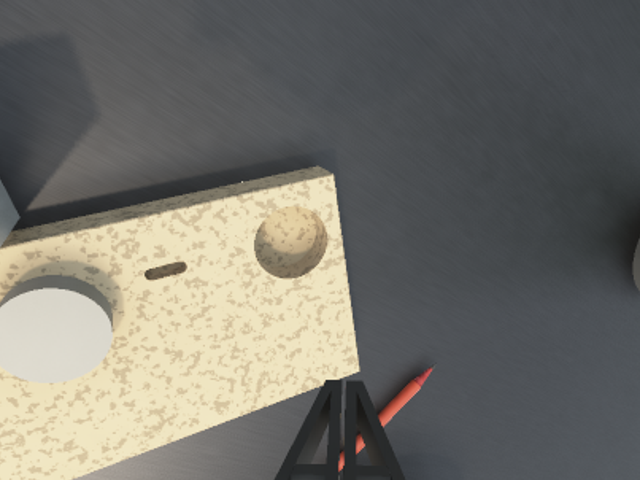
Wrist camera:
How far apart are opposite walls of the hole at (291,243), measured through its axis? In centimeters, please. about 3.4 cm
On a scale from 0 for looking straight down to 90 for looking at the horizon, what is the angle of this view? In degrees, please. about 27°
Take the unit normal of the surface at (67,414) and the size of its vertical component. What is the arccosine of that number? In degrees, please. about 0°
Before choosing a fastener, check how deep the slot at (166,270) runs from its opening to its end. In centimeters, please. about 0.7 cm
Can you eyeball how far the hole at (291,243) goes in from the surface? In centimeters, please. about 1.6 cm
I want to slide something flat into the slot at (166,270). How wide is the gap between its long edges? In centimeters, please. about 0.5 cm
